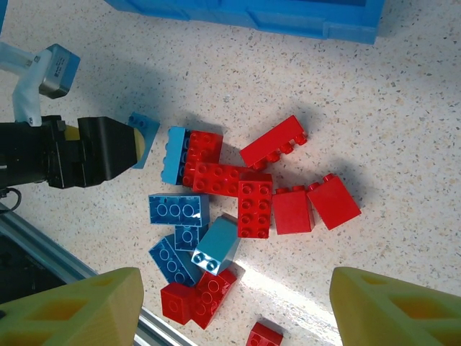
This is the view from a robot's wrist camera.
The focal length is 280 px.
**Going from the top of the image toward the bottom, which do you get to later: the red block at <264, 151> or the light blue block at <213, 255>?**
the light blue block

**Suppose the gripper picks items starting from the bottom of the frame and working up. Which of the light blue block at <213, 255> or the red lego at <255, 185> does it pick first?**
the light blue block

